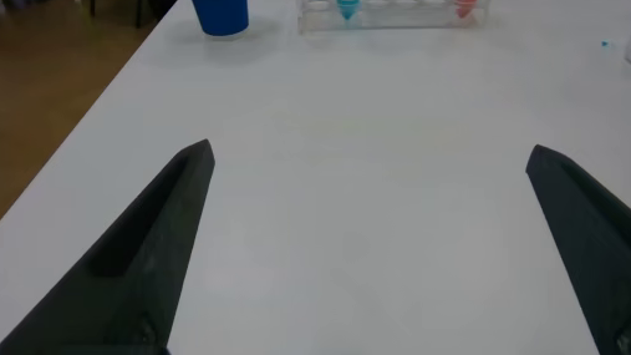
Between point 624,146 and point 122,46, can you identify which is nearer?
point 624,146

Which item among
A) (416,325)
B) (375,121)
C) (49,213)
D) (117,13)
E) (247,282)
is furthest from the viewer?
(117,13)

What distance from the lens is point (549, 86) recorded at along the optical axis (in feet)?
1.291

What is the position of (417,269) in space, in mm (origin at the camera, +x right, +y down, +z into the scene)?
(65, 59, 254)

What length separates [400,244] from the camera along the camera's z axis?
0.269 metres

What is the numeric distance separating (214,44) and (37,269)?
31.8cm

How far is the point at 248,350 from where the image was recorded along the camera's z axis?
225 mm

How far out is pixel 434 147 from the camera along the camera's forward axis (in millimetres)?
337

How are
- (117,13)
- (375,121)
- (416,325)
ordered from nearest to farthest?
(416,325)
(375,121)
(117,13)

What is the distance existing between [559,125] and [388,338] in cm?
25.7

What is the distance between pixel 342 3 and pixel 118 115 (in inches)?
11.17

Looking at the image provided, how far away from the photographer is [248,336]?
23.1 centimetres

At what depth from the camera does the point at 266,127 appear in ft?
1.211

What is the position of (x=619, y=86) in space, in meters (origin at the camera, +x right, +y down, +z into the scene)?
(0.307, -0.092, 0.386)

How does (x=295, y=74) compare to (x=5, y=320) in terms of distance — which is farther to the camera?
(x=295, y=74)

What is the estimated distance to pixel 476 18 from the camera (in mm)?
493

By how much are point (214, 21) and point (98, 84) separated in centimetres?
166.4

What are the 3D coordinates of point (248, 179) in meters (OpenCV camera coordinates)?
(-0.053, 0.002, 0.321)

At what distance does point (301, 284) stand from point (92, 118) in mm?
275

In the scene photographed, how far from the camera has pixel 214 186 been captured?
1.046 feet

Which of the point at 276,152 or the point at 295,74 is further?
the point at 295,74

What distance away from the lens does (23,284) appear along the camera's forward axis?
264mm

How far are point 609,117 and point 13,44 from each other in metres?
2.765
